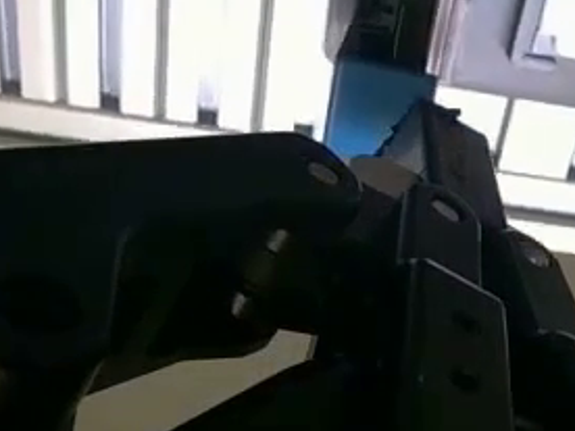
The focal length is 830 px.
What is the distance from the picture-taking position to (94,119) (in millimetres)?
364

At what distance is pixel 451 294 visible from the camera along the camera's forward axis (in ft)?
0.313

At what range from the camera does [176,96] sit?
35.3cm

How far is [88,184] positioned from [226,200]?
0.016 metres

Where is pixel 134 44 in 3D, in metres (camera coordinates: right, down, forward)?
(-0.061, -0.069, 0.343)

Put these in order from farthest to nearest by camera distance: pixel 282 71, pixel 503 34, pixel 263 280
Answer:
pixel 282 71
pixel 503 34
pixel 263 280

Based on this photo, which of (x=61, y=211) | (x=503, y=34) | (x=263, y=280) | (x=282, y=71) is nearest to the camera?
(x=61, y=211)

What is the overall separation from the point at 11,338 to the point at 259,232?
0.127 feet

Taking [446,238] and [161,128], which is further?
[161,128]

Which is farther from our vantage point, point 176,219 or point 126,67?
point 126,67

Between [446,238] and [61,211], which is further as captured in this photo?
[446,238]

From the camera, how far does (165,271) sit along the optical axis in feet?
0.327

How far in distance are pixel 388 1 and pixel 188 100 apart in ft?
0.660

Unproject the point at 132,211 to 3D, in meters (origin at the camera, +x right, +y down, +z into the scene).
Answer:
(-0.016, -0.001, 0.093)

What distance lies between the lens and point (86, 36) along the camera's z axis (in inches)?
13.53

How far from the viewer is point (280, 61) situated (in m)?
0.338

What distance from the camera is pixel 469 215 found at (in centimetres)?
12.1

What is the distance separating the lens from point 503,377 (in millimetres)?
86

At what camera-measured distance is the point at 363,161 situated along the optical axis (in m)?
0.139

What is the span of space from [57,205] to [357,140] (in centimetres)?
9.4

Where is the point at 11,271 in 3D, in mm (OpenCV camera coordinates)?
(-24, 5, 78)

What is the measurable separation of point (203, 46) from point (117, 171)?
0.821 ft

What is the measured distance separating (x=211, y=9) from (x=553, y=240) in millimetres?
178
